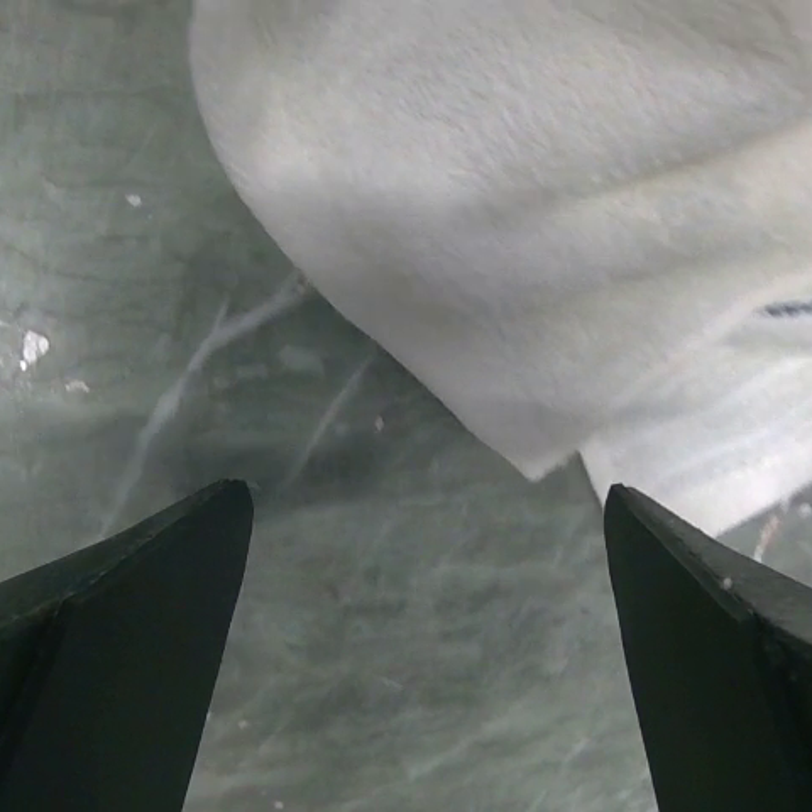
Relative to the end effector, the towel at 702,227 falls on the right.
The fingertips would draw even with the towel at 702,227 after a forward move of 4 centimetres.
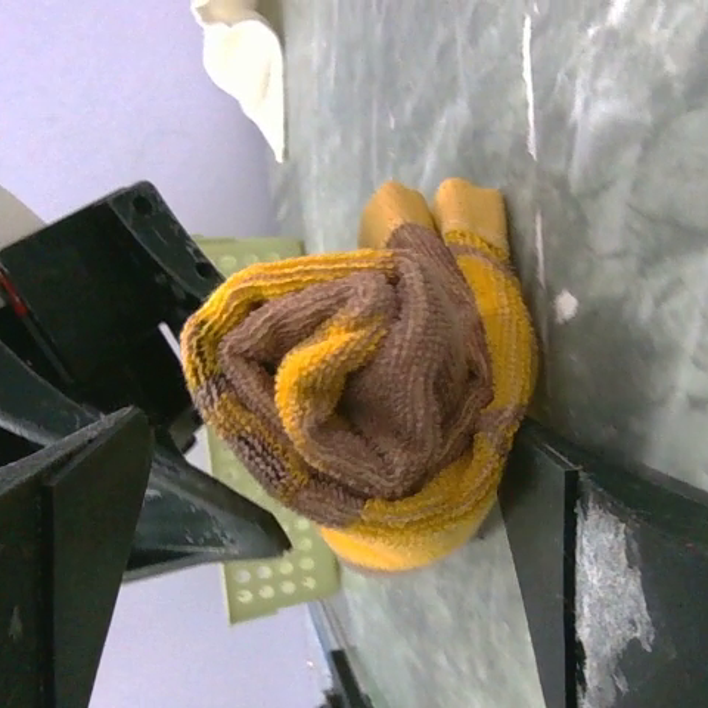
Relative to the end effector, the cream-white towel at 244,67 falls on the left.
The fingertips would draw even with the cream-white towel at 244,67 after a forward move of 41 centimetres.
